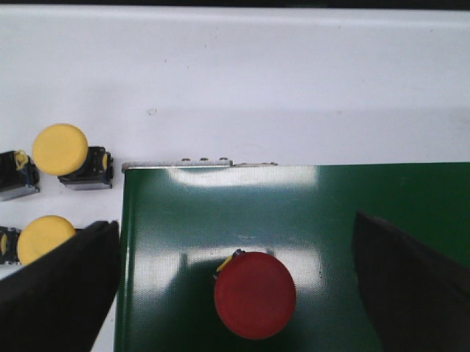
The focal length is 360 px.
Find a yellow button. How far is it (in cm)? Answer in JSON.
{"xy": [61, 146], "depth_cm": 25.4}
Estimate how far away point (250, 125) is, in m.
0.344
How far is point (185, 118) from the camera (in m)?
0.344
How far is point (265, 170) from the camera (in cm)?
26.0
